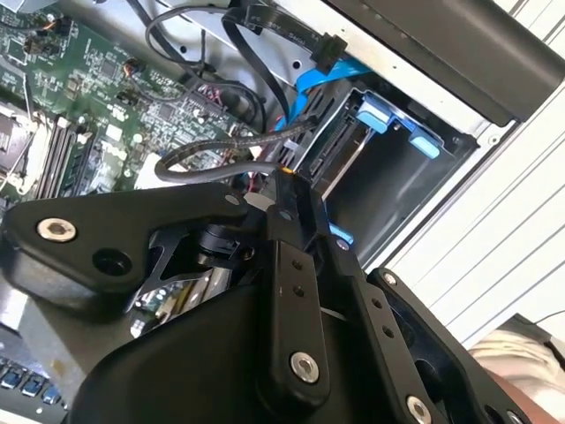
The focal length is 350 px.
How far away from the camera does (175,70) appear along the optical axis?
1.026ft

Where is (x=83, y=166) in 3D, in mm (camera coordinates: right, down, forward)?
(-199, -44, 349)

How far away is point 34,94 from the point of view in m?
0.324

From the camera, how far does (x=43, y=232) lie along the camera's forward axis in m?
0.069

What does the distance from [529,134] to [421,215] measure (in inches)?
8.51

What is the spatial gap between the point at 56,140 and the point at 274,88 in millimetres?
237

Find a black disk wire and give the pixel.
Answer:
(208,174)

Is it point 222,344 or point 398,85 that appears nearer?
point 222,344

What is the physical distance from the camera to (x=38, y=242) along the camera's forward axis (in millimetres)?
66

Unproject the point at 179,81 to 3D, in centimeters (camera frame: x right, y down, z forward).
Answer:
(-9.2, -11.6, 31.5)

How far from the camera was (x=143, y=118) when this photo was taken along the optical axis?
1.073ft

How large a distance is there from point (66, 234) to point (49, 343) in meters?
0.021

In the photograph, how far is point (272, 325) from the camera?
73 mm

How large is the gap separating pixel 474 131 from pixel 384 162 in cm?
10.4

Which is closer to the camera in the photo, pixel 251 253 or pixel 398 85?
pixel 251 253

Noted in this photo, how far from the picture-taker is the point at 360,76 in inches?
6.88

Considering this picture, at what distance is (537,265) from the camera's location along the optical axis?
0.392 m
